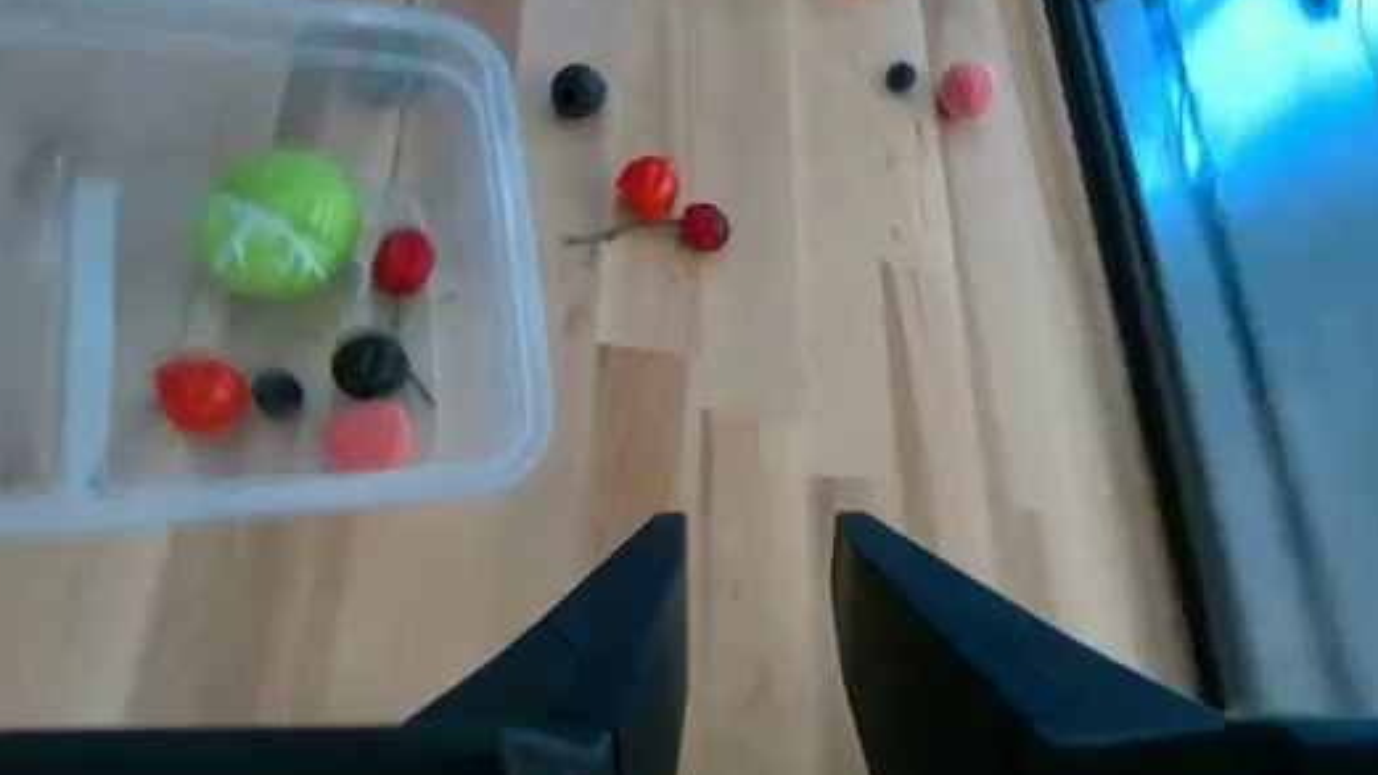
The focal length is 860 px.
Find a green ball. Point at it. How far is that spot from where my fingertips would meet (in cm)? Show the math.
Where the fingertips would meet: at (769, 549), depth: about 10.9 cm
Green ball: at (284, 210), depth: about 27.0 cm
Ahead = object depth - fingertip depth = 27.0 - 10.9 = 16.1 cm
Right of the fingertips: about -13.8 cm
Down from the fingertips: about -8.0 cm
Distance = sqrt(ahead^2 + right^2 + down^2) = sqrt(16.1^2 + (-13.8)^2 + (-8.0)^2) = 22.7 cm
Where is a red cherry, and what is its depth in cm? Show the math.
Location: (400, 268)
Edge pixels: (392, 295), (415, 227)
Apparent size = sqrt((415 - 392)^2 + (295 - 227)^2) = 72 px
Real size: about 2.5 cm
Depth = focal length * real size / apparent size = 860 * 2.5 / 72 = 29.9 cm
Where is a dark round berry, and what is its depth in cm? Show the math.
Location: (371, 361)
Edge pixels: (331, 365), (408, 365)
Apparent size = 408 - 331 = 77 px
Real size: about 2.4 cm
Depth = focal length * real size / apparent size = 860 * 2.4 / 77 = 26.8 cm
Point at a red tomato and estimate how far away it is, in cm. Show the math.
Location: (202, 384)
Edge pixels: (202, 355), (202, 435)
Apparent size = 435 - 355 = 80 px
Real size: about 2.5 cm
Depth = focal length * real size / apparent size = 860 * 2.5 / 80 = 26.9 cm
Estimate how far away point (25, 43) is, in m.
0.306
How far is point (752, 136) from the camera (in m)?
0.410
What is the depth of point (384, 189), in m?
0.334
